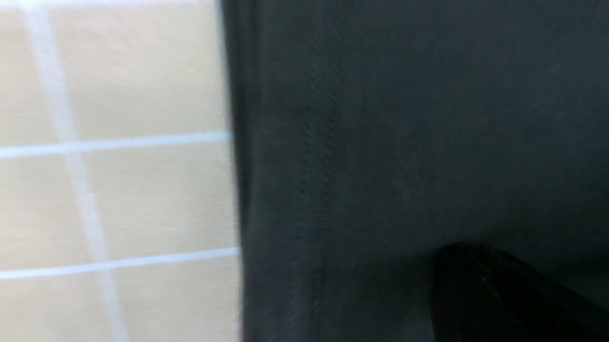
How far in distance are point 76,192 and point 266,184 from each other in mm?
57

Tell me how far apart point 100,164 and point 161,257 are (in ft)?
0.12

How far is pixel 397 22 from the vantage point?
117 millimetres

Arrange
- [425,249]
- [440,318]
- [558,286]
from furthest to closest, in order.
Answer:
[425,249], [440,318], [558,286]

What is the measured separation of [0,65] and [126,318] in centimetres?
8.6

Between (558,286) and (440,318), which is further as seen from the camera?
(440,318)

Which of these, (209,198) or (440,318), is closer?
(440,318)

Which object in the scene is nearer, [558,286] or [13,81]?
[558,286]

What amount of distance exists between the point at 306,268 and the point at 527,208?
0.07 meters

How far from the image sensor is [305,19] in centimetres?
11.8

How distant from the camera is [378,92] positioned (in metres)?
0.12

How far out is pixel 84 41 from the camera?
0.386 feet

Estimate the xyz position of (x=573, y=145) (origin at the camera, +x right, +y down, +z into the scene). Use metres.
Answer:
(0.079, -0.009, 0.128)

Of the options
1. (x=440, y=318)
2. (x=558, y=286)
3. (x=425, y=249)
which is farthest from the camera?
(x=425, y=249)

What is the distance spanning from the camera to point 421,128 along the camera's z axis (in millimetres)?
126

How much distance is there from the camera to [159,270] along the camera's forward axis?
0.14 metres

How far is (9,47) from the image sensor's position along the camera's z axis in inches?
4.51

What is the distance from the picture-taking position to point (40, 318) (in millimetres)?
141

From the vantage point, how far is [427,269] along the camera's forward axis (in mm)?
138

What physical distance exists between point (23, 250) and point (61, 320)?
0.089ft

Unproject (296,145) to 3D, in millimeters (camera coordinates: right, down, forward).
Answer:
(-3, -9, 127)

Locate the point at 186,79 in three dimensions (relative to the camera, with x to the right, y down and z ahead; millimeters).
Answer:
(-35, -28, 126)
